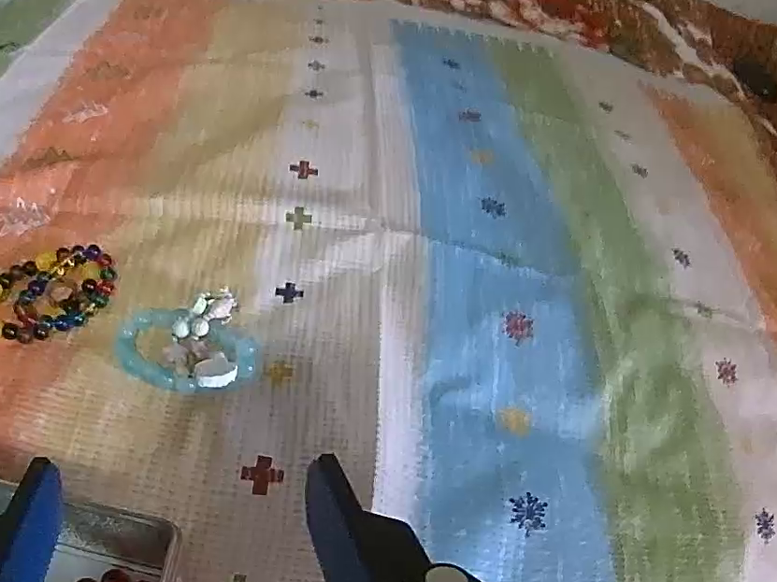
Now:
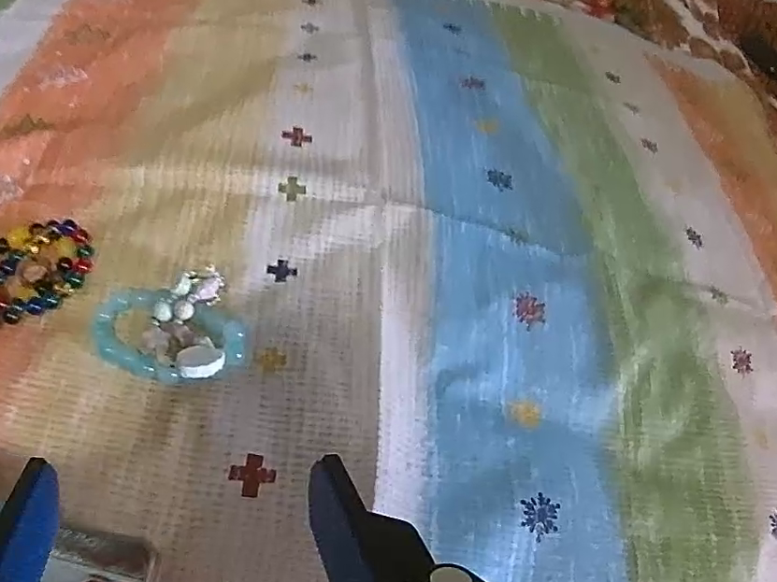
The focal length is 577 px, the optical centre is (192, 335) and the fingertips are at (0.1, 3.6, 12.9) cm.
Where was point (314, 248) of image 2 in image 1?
[319, 271]
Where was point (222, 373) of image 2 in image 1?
[235, 384]
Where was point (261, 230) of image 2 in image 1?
[270, 255]
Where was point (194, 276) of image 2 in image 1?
[210, 297]
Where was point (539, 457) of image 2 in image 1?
[529, 461]
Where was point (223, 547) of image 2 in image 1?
[236, 541]
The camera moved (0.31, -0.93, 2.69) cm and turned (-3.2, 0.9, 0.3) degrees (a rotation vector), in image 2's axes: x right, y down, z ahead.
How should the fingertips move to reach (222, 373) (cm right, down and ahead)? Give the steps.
Match in image 1: (235, 384)
Lens distortion: small
With the camera's turn undone = (235, 384) rotated by (3.2, -0.9, -0.3) degrees = (226, 351)
Parallax in y = 351 - 373 = -22 px
Pixels from centre = 351 - 335 = 16 px
Depth = (focal length · move down - pixels from centre · move ahead) / parallax = (577 · (-0.93) - 16 · 2.69) / (-22) = (-536.61 - 43.04) / (-22) = -579.65 / (-22) = 26.3 cm
Right of the camera = (x - centre x) · depth / focal length = (222 - 192) · 26.3 / 577 = 1.4 cm
Down from the camera = (y - centre y) · depth / focal length = (373 - 335) · 26.3 / 577 = 1.7 cm
From the fingertips = (right, down, depth) - fingertips = (1.4, 1.7, 26.3) - (0.1, 3.6, 12.9) = (1.3, -1.9, 13.4) cm
Would closing now pinch that exact spot? no
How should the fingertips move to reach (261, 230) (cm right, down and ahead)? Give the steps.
Match in image 1: (270, 255)
Lens distortion: small
With the camera's turn undone = (270, 255) rotated by (3.2, -0.9, -0.3) degrees = (261, 222)
Parallax in y = 222 - 230 = -8 px, too small to triangulate
Depth ≈ 31.8 cm
Right of the camera = (x - centre x) · depth / focal length = (261 - 192) · 31.8 / 577 = 3.8 cm
Down from the camera = (y - centre y) · depth / focal length = (230 - 335) · 31.8 / 577 = -5.8 cm
From the fingertips = (right, down, depth) - fingertips = (3.8, -5.8, 31.8) - (0.1, 3.6, 12.9) = (3.7, -9.4, 18.9) cm
Would closing now pinch that exact spot? no
